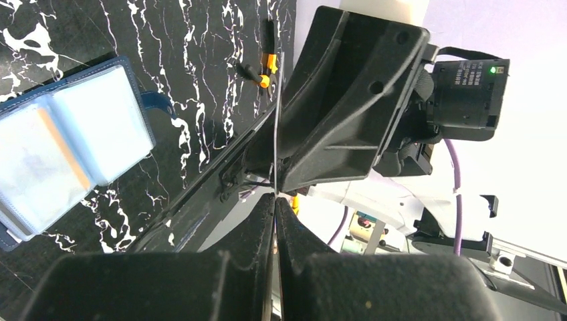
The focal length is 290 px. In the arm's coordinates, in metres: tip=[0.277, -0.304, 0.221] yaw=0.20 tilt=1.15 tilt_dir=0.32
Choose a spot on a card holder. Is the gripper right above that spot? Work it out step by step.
Card holder: pixel (73, 148)
Going straight down, the gripper lands at: (31, 111)
Error right in the image: about 0.011 m
Error up in the image: about -0.043 m
Image right, in the arm's axes = (cos(yaw), sin(yaw)) = (cos(0.20), sin(0.20)) = (0.980, 0.199)
Image up, in the arm's axes = (-sin(yaw), cos(yaw)) = (-0.199, 0.980)
Move = error right * image right + error up * image up = 0.011 * (0.980, 0.199) + (-0.043) * (-0.199, 0.980) = (0.019, -0.040) m
New position = tip + move = (0.277, -0.304) + (0.019, -0.040) = (0.296, -0.344) m
Distance to move = sqrt(0.019^2 + (-0.040)^2) = 0.044 m
Lined up (within 0.02 m)? 0.044 >= 0.02, so no
